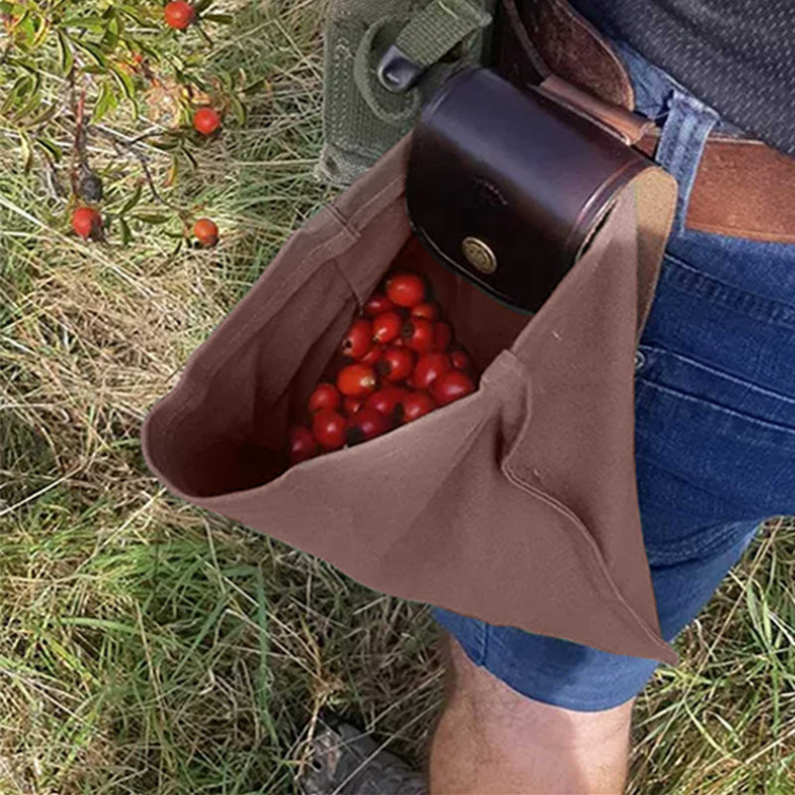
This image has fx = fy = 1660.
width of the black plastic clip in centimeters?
2.0 cm
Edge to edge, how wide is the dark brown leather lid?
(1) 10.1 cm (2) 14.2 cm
(1)
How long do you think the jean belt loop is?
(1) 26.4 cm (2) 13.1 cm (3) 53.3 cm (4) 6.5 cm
(4)
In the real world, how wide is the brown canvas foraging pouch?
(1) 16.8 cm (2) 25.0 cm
(2)
